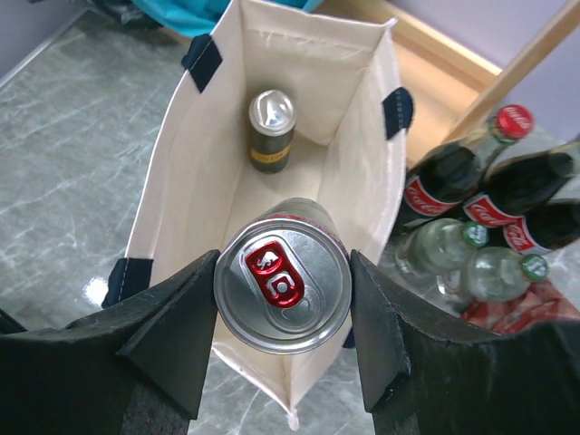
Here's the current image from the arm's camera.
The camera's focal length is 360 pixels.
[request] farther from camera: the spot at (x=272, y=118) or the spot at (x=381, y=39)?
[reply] It would be the spot at (x=272, y=118).
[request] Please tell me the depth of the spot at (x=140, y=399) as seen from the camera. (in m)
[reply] About 0.074 m from the camera.
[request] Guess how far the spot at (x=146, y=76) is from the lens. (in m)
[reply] Its depth is about 0.572 m.
